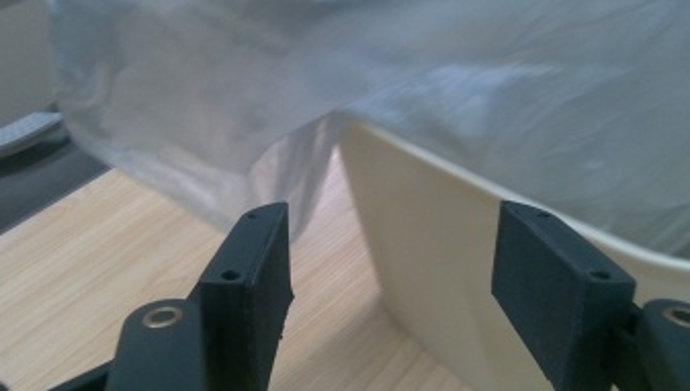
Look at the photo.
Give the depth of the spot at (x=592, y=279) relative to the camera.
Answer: Depth: 7cm.
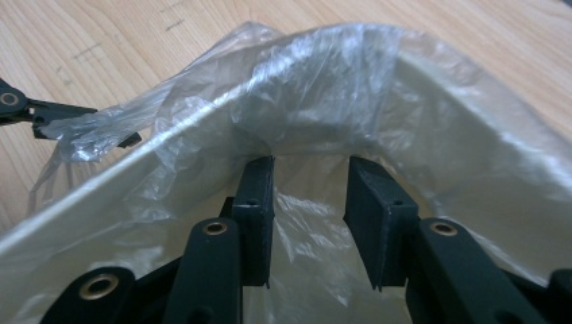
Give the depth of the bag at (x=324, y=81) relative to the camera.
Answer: Depth: 10cm.
